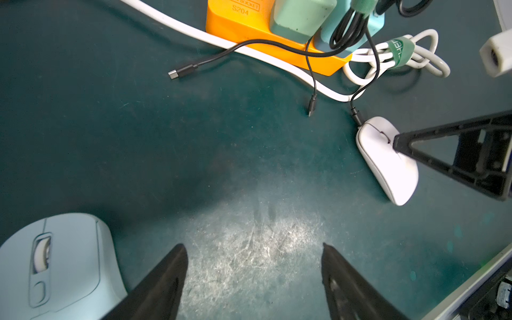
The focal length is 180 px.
Operator: From the tips of the fingers, how far is it to the pale blue mouse @ (55,263)? Measure in centimetres. Answer in JSON.
Robot: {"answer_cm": 12.7}
Operator: How much up-down offset separates the orange power strip @ (238,25) from the TCP's approach line in the tool frame? Measure in centimetres. Answer in JSON. Use signs: + is down.
Robot: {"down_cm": -11.3}
Operator: How far forward along the tool axis does the orange power strip @ (238,25) sit relative to the gripper's fingertips? Measure in centimetres. Answer in JSON.
Robot: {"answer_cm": 13.5}
Operator: To center the gripper on the orange power strip @ (238,25), go left or right? Answer in JSON.
Robot: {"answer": "left"}
